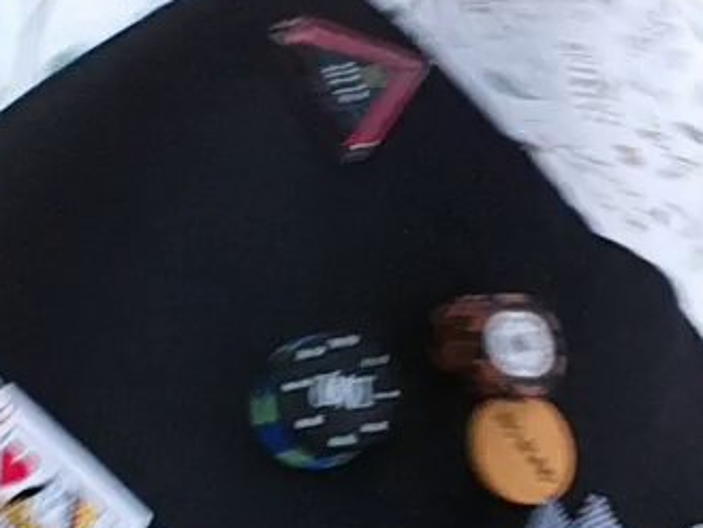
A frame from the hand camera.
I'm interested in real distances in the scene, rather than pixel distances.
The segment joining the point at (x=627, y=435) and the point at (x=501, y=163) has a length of 5.2 inches.
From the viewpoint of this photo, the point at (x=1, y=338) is 7.4 inches away.
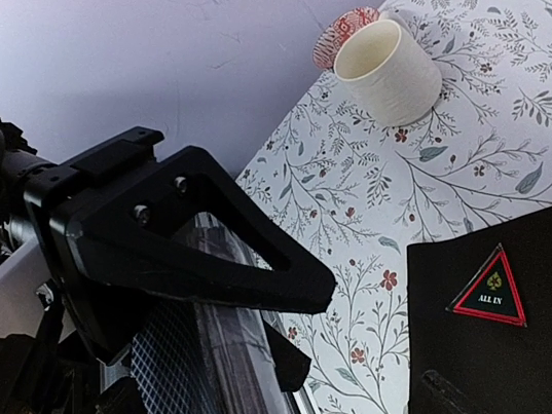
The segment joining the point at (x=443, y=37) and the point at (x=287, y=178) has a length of 11.4 inches.
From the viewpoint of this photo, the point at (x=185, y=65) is 21.2 inches away.
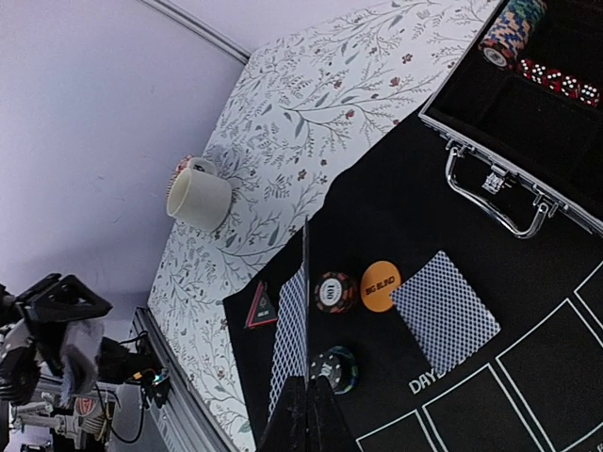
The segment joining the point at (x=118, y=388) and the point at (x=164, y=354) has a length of 15.0 inches.
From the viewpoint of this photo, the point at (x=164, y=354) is 22.4 inches away.
